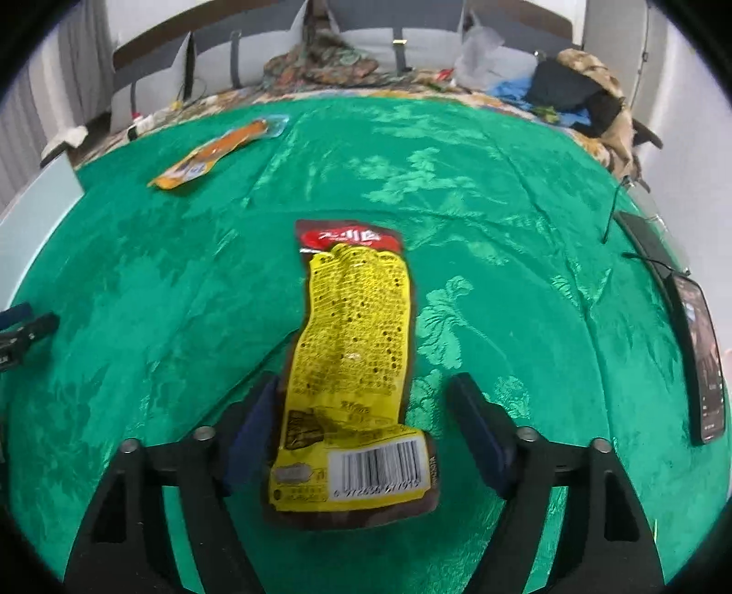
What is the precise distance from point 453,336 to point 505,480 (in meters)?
0.083

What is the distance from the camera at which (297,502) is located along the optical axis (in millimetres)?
81

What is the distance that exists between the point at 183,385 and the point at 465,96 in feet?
3.396

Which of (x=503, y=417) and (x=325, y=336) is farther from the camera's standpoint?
(x=325, y=336)

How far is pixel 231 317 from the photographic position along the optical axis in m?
0.142

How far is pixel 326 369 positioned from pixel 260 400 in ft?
0.108

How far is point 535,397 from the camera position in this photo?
0.114 meters

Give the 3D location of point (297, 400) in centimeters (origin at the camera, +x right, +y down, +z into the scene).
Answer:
(-2.6, 3.9, 10.8)

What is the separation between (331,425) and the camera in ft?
0.326

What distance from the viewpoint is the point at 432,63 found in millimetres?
788

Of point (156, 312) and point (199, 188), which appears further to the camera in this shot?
point (199, 188)

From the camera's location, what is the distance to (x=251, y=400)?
0.086 metres

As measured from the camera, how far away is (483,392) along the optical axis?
11.8cm

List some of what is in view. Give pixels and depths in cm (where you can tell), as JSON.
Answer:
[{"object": "green cloth", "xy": [503, 320], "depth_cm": 14.0}, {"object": "dark phone", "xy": [702, 361]}]

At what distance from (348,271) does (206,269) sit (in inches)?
3.79

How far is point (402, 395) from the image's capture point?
0.367 feet

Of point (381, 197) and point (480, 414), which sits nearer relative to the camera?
point (480, 414)

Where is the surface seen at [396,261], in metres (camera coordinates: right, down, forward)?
(0.019, -0.023, 0.153)
